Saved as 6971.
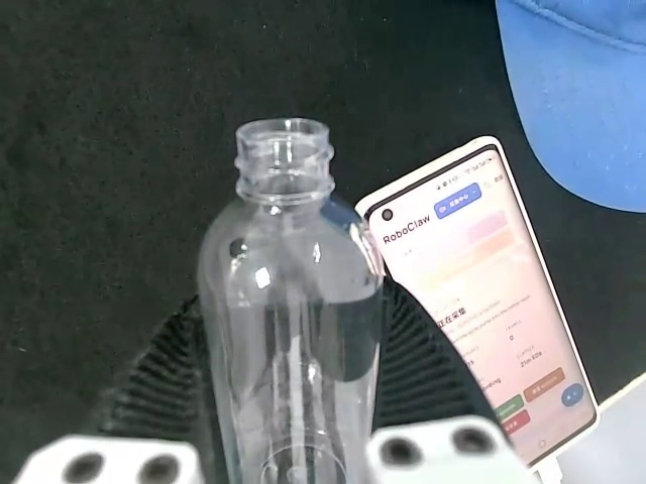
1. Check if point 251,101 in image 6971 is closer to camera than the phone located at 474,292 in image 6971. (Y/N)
Y.
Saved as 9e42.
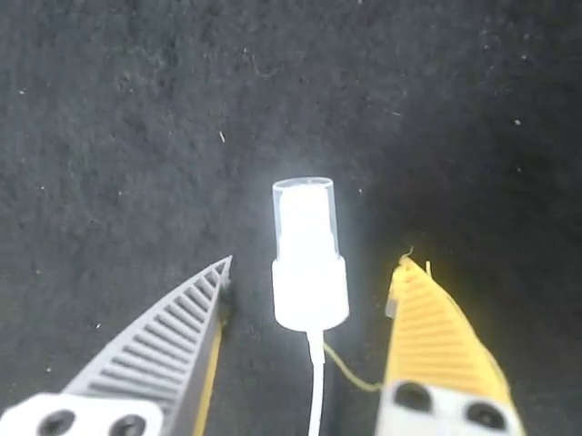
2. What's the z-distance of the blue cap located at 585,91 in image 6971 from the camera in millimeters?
199
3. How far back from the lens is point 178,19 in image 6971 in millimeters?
173
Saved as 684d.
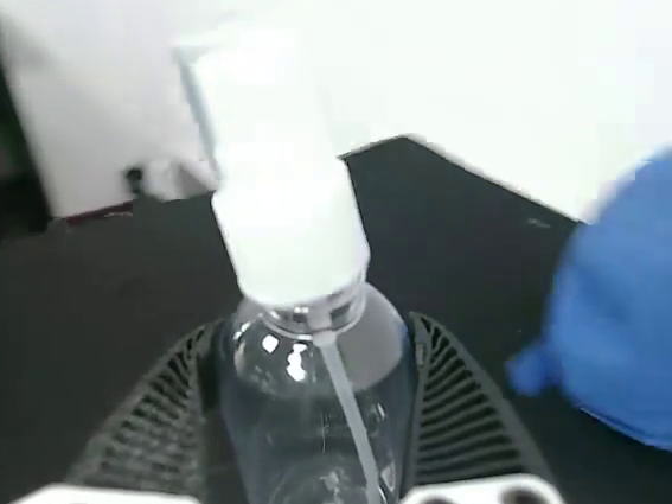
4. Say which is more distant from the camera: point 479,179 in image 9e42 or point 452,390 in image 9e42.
point 479,179 in image 9e42
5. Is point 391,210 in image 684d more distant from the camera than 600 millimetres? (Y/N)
N.
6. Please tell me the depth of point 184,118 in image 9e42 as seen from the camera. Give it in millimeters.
140
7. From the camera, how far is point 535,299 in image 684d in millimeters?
344
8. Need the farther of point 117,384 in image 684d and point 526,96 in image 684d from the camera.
point 526,96 in image 684d
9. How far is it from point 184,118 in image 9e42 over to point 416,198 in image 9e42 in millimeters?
81
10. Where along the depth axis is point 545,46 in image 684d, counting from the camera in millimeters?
436
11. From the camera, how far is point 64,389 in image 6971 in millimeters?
179
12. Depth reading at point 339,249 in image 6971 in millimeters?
116
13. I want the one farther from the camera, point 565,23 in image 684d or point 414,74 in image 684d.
point 414,74 in image 684d
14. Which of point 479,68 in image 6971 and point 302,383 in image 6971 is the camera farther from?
point 479,68 in image 6971
